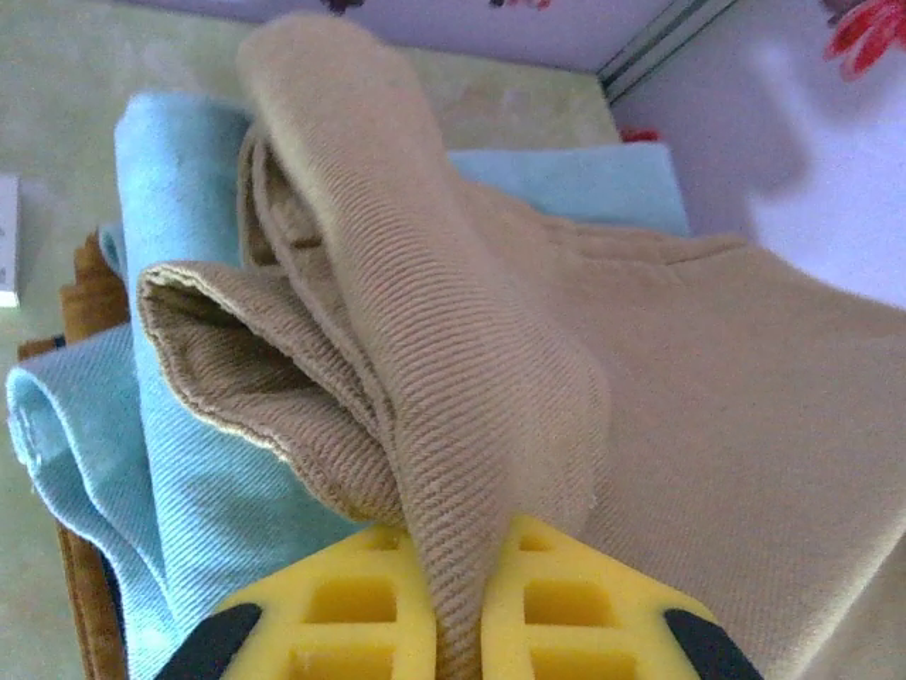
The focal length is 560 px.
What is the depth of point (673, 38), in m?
0.510
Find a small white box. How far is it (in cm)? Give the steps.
Location: (7, 180)
Edges: (9, 176), (9, 306)
Size in the image = 306 − 176 = 130 px
Physical size ≈ 5.7 cm
Depth = focal length × physical size / size in the image = 560 × 5.7 / 130 = 24.6 cm
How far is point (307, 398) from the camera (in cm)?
9.6
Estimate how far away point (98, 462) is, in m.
0.137
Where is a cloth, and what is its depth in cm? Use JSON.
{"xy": [460, 360], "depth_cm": 8.6}
